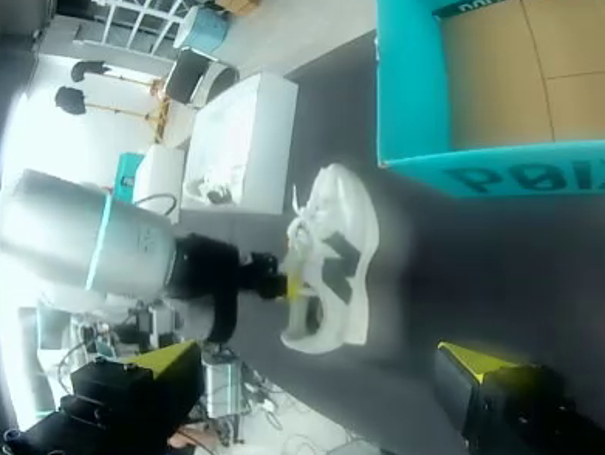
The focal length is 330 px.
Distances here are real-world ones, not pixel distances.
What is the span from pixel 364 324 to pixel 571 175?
1.145ft

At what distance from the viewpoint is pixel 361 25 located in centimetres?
163.6

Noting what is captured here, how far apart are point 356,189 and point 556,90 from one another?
1.022 ft

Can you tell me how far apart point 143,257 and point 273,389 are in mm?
1942

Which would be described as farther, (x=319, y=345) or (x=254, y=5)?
(x=254, y=5)

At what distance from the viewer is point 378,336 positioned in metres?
0.46

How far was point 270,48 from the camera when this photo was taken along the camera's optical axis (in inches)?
95.21

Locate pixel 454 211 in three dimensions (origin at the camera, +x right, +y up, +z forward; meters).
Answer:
(0.191, 0.021, 0.381)

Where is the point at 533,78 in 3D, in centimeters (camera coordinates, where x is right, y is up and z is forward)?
(27.5, 18.2, 29.1)

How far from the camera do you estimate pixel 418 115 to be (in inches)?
13.16

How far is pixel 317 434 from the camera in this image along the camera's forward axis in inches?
62.44

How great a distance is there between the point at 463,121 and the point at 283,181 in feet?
1.28

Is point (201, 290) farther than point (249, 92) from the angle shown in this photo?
No

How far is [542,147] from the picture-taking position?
0.17 metres

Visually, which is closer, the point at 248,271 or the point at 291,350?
the point at 248,271

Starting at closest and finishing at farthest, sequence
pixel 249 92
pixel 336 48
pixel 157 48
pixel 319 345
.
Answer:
1. pixel 319 345
2. pixel 336 48
3. pixel 249 92
4. pixel 157 48

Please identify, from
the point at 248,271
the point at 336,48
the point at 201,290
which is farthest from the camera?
the point at 336,48

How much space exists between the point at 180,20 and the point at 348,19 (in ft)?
8.86

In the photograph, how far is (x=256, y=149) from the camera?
62.0 centimetres

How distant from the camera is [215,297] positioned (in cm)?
34.2

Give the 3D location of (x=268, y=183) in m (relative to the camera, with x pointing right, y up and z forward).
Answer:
(-0.068, 0.088, 0.646)

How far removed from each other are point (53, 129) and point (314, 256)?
465.0 centimetres

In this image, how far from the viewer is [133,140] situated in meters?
4.09
